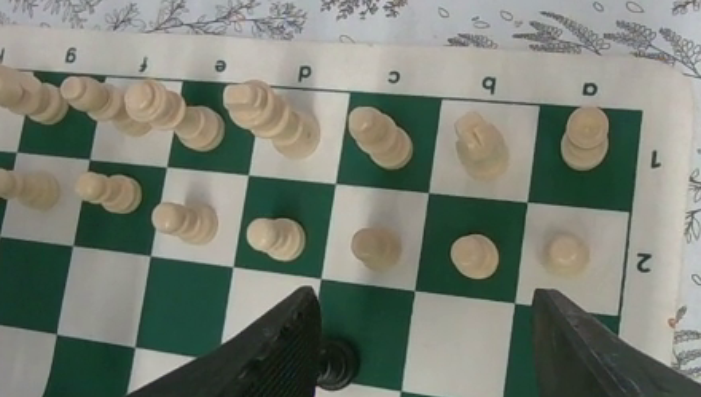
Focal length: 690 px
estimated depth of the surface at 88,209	0.30 m
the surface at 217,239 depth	0.28 m
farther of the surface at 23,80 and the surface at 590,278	the surface at 23,80
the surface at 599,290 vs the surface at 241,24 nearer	the surface at 599,290
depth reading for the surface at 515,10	0.26 m
